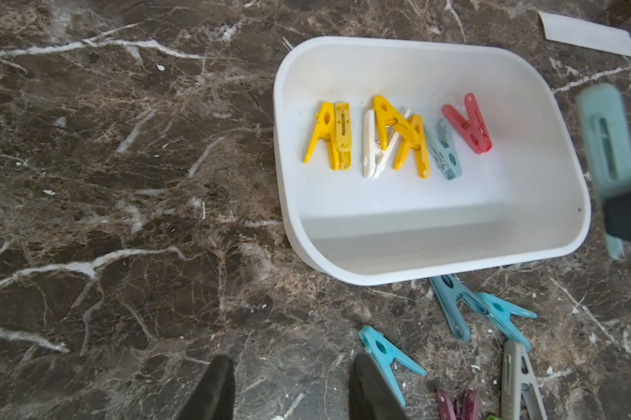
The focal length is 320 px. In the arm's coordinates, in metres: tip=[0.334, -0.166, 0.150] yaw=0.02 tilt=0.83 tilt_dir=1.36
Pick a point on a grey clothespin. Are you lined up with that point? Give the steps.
Grey clothespin: pixel (518, 380)
Spot straight below the gripper: (241, 339)
Error right in the picture ≈ 0.214 m
Error up in the picture ≈ -0.031 m
Picture right, in the arm's axes = (cos(yaw), sin(yaw)) = (cos(0.02), sin(0.02)) = (1.000, 0.020)
Picture up, in the arm's axes = (-sin(yaw), cos(yaw)) = (-0.020, 1.000)
Move = error right * picture right + error up * picture up = 0.214 * (1.000, 0.020) + (-0.031) * (-0.020, 1.000) = (0.215, -0.027) m
New position = tip + move = (0.334, -0.166) + (0.215, -0.027) = (0.549, -0.193) m
Distance to move = sqrt(0.215^2 + (-0.027)^2) = 0.217 m
Lined up (within 0.02 m)? 0.217 >= 0.02, so no
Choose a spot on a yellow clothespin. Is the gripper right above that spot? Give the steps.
Yellow clothespin: pixel (420, 145)
Spot straight below the gripper: (241, 339)
Error right in the picture ≈ 0.150 m
Error up in the picture ≈ 0.149 m
Picture right, in the arm's axes = (cos(yaw), sin(yaw)) = (cos(0.02), sin(0.02)) = (1.000, 0.020)
Picture up, in the arm's axes = (-sin(yaw), cos(yaw)) = (-0.020, 1.000)
Move = error right * picture right + error up * picture up = 0.150 * (1.000, 0.020) + 0.149 * (-0.020, 1.000) = (0.147, 0.152) m
New position = tip + move = (0.334, -0.166) + (0.147, 0.152) = (0.481, -0.014) m
Distance to move = sqrt(0.147^2 + 0.152^2) = 0.211 m
Lined up (within 0.02 m)? 0.211 >= 0.02, so no
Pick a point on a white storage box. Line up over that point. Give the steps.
White storage box: pixel (391, 228)
Spot straight below the gripper: (241, 339)
Error right in the picture ≈ 0.122 m
Error up in the picture ≈ 0.080 m
Picture right, in the arm's axes = (cos(yaw), sin(yaw)) = (cos(0.02), sin(0.02)) = (1.000, 0.020)
Picture up, in the arm's axes = (-sin(yaw), cos(yaw)) = (-0.020, 1.000)
Move = error right * picture right + error up * picture up = 0.122 * (1.000, 0.020) + 0.080 * (-0.020, 1.000) = (0.120, 0.082) m
New position = tip + move = (0.334, -0.166) + (0.120, 0.082) = (0.454, -0.084) m
Distance to move = sqrt(0.120^2 + 0.082^2) = 0.145 m
Lined up before moving (within 0.02 m)? 0.145 >= 0.02, so no
